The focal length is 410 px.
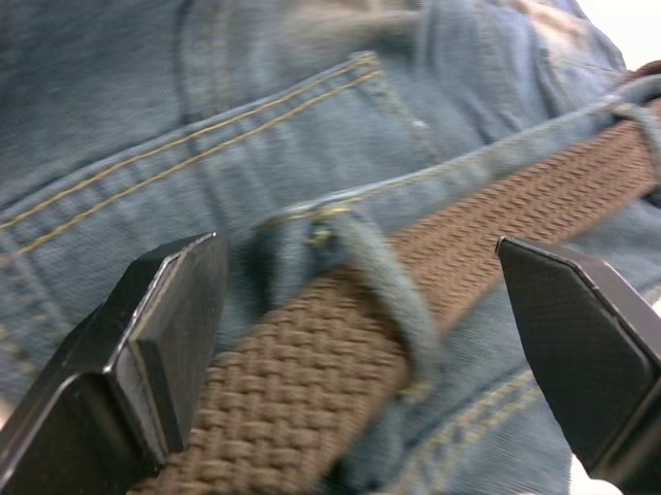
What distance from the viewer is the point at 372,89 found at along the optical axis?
155 mm

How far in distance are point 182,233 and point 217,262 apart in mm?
30

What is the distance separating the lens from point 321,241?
4.30 inches

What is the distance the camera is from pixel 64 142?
0.336 feet

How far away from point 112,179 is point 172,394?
6.4 centimetres

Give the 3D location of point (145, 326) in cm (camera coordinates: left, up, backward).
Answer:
(2.7, -1.2, -6.0)

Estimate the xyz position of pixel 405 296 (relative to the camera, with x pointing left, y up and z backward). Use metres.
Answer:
(-0.019, -0.012, -0.103)

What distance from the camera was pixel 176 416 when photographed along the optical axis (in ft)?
0.217

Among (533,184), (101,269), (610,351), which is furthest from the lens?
(533,184)

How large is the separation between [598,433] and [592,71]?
259mm

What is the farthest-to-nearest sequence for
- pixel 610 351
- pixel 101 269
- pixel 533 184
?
pixel 533 184, pixel 101 269, pixel 610 351

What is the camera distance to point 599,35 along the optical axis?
291 millimetres

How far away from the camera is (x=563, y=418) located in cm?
7.3

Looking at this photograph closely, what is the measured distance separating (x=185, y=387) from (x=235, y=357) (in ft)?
0.066

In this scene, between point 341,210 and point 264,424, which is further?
point 341,210

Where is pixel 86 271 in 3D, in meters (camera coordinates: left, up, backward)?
(0.058, -0.006, -0.095)

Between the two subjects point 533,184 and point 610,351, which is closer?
point 610,351

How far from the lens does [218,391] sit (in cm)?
8.4

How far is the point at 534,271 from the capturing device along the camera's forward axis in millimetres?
84

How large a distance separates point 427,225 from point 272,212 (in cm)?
4.9

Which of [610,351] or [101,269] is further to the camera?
[101,269]

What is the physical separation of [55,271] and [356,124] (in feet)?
0.332

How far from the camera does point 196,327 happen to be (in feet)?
0.248
